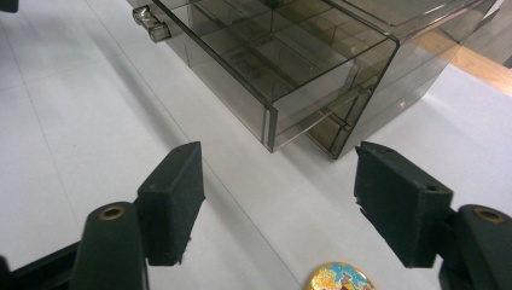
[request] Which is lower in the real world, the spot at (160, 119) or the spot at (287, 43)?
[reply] The spot at (160, 119) is lower.
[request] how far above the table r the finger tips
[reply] The tips are 75 mm up.
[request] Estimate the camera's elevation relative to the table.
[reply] The camera is at 169 mm.
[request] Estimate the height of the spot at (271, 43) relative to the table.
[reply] It's 56 mm up.
